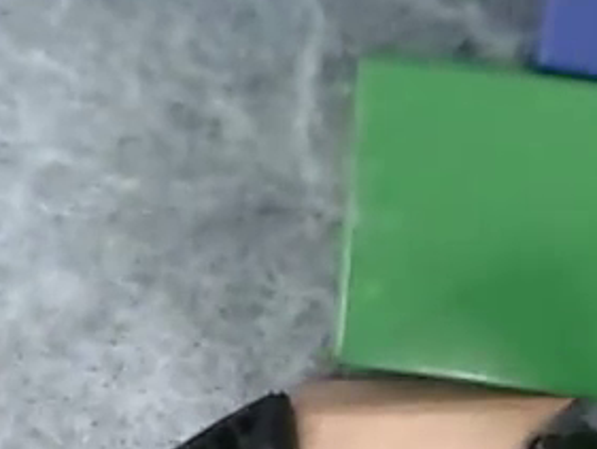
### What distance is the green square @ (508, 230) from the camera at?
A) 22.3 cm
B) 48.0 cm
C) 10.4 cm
C

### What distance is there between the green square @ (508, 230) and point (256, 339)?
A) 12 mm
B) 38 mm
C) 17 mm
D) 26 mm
B

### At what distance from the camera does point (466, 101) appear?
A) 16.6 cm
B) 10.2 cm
B

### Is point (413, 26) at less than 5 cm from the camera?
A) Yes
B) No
B

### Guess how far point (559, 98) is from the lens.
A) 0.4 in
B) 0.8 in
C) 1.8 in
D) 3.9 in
D

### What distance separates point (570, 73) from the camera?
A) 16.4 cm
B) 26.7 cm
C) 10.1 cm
C

